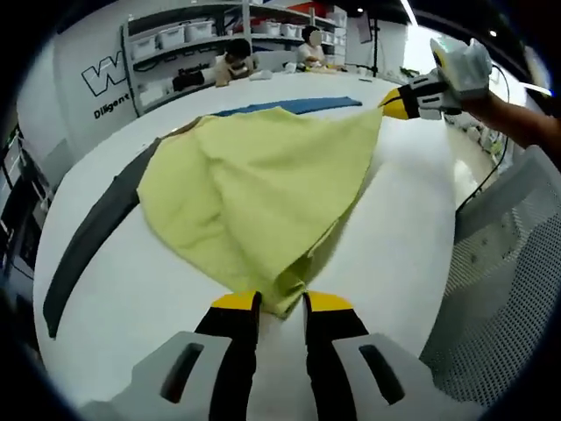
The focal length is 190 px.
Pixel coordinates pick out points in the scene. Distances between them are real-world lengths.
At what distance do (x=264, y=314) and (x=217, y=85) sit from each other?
1.084 meters

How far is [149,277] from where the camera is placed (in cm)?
13.3

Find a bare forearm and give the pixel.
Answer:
(517, 118)

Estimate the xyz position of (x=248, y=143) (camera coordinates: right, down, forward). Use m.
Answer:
(-0.054, -0.101, 0.263)

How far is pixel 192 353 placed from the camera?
0.164ft

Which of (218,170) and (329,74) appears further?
(329,74)

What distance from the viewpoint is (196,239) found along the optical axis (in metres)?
0.158

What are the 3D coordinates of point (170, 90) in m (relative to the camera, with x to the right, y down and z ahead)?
(-1.217, -1.277, 1.400)

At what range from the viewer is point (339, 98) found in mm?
485

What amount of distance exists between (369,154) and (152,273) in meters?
0.283

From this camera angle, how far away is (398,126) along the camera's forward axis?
0.349 metres

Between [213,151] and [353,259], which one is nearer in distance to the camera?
[353,259]

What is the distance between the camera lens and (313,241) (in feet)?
0.471

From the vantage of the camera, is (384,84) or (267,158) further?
(384,84)

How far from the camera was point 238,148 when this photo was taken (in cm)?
25.2

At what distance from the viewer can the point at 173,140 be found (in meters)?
0.315

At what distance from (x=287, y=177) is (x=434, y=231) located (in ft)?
0.584

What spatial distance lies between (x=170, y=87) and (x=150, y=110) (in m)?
0.330
